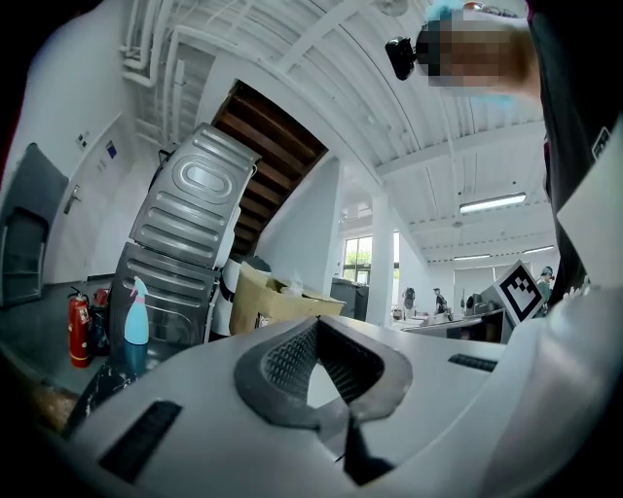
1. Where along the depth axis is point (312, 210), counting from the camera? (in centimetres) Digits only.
166.2
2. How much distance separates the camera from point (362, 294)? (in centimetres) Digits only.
185.8
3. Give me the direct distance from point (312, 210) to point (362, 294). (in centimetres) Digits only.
126.2
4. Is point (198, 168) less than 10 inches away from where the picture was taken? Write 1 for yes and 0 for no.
0
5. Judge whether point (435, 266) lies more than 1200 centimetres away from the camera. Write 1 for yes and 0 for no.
0
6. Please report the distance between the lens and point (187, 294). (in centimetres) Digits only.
58.5
